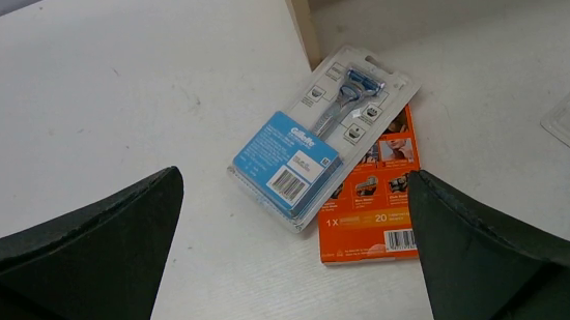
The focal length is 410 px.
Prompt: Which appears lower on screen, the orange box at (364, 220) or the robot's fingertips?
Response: The orange box at (364, 220).

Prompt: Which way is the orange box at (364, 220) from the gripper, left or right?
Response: Right.

